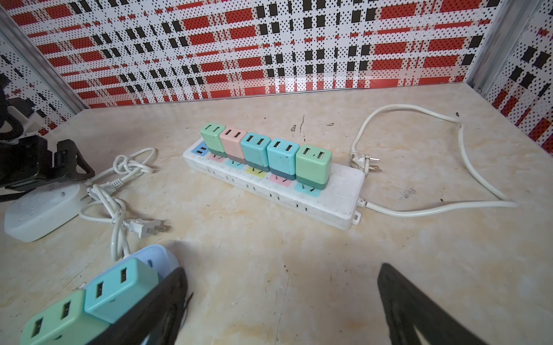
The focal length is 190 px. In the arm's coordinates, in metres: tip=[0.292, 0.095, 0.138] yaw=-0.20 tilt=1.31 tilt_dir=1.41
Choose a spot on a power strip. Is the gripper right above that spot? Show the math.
Power strip: pixel (344, 194)
Spot straight below the gripper: (297, 338)
Offset right in the picture ≈ 0.068 m
Offset up in the picture ≈ 0.127 m
Picture right, in the arm's axes = (cos(yaw), sin(yaw)) = (cos(-0.20), sin(-0.20)) = (0.980, -0.199)
Picture up, in the arm's axes = (-sin(yaw), cos(yaw)) = (0.199, 0.980)
Move = offset right * picture right + offset up * picture up = 0.068 * (0.980, -0.199) + 0.127 * (0.199, 0.980) = (0.092, 0.111) m
Target = tip + move = (0.292, 0.095) + (0.092, 0.111) = (0.384, 0.206) m
Length of the move = sqrt(0.092^2 + 0.111^2) = 0.144 m
Lined up (within 0.02 m)? 0.144 >= 0.02, so no
